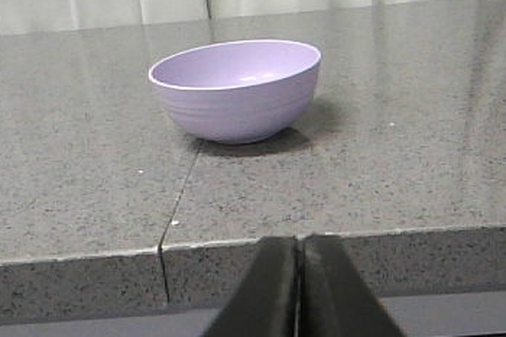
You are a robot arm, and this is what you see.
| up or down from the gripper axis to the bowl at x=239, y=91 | down |
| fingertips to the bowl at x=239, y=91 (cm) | 38.0 |
